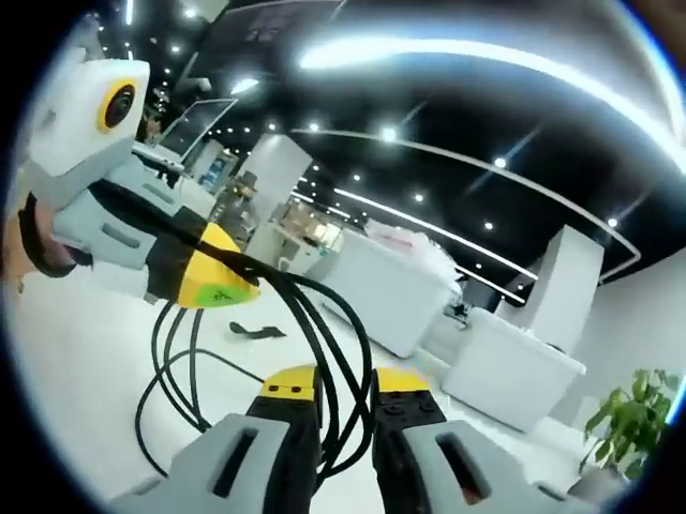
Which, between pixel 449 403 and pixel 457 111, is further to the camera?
pixel 457 111

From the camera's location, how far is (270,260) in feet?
12.005

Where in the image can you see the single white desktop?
(75, 376)

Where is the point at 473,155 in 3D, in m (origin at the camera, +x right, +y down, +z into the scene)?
(1.624, -1.382, 2.528)

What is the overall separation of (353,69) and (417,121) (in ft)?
3.691

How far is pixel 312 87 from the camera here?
2812mm

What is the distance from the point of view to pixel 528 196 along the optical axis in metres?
2.435

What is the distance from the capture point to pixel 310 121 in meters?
3.810

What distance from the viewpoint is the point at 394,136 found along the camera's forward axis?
9.816 ft

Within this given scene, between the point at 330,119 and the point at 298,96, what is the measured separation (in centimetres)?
74.9

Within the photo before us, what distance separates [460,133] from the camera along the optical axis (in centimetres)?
231.8

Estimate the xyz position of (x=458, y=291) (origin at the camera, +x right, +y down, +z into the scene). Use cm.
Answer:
(30.3, 9.8, 60.0)

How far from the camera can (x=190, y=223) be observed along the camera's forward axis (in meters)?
0.108

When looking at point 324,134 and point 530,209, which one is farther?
point 324,134

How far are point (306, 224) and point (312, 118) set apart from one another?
212.4 centimetres

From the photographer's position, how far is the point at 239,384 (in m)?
0.215

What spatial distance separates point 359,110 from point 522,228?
3347 millimetres

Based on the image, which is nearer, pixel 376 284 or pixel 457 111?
pixel 376 284
